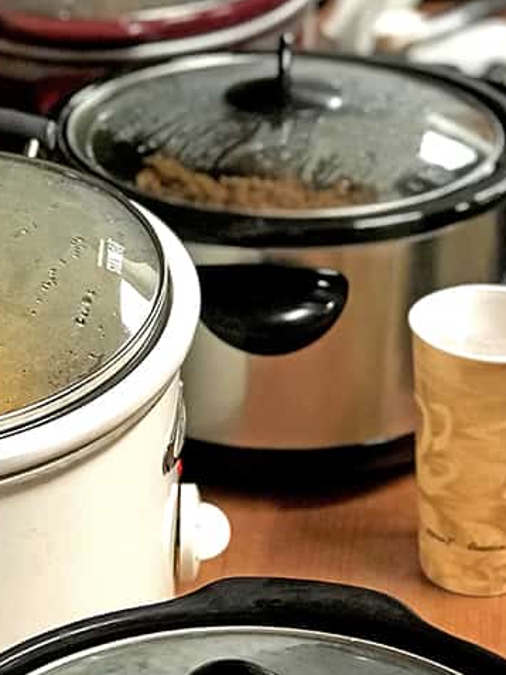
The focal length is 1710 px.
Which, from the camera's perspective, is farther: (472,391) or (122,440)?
(472,391)

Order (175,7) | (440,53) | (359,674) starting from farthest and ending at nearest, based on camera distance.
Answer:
1. (440,53)
2. (175,7)
3. (359,674)

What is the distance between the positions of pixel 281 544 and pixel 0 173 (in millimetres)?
292

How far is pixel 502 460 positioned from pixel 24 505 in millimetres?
302

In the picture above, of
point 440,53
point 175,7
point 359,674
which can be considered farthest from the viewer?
point 440,53

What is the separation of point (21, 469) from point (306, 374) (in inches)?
11.9

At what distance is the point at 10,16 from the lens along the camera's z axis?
1.21 meters

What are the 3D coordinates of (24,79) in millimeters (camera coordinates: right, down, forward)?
(-163, -184, 1221)

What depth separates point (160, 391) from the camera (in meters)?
0.79

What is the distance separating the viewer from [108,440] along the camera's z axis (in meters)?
0.76

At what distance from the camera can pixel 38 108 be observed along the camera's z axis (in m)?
1.22

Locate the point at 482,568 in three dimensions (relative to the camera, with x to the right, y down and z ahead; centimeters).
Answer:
(13, 13, 97)

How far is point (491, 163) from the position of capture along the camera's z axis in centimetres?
106

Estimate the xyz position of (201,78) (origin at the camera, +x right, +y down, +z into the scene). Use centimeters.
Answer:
(-3, -17, 114)

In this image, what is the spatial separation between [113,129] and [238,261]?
158 mm

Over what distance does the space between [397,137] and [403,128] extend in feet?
0.05

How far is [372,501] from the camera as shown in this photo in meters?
1.06

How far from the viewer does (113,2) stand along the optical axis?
4.07ft

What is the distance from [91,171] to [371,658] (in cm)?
42

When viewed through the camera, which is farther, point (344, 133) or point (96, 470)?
point (344, 133)

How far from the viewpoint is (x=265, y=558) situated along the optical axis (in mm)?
1005

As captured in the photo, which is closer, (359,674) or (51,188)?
(359,674)

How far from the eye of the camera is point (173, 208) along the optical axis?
0.98m
